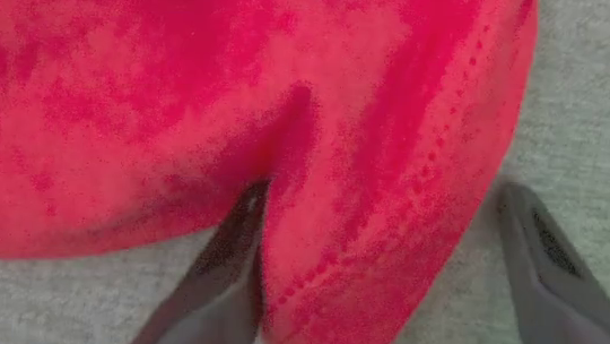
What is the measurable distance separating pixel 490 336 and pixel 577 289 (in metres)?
0.023

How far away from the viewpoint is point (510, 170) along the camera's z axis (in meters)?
0.093

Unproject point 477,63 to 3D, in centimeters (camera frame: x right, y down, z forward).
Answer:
(2.6, -1.6, 8.0)

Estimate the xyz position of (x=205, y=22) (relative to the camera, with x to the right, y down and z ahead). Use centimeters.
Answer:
(-1.7, -2.6, 10.0)

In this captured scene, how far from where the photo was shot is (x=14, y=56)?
105 mm

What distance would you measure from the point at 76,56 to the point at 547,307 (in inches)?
3.45

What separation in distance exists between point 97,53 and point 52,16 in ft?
0.034

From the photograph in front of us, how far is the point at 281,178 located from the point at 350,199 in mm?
13

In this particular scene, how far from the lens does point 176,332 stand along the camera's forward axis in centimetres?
7.6

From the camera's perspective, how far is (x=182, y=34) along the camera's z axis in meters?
0.101

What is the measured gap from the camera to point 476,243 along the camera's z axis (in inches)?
3.73

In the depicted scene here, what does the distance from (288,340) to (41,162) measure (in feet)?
0.171

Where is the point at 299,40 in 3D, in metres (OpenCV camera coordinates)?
(-0.001, -0.022, 0.094)

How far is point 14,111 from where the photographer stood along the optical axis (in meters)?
0.104

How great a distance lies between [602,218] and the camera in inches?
3.63

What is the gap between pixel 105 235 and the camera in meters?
0.103

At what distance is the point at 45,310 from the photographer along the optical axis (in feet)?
0.335
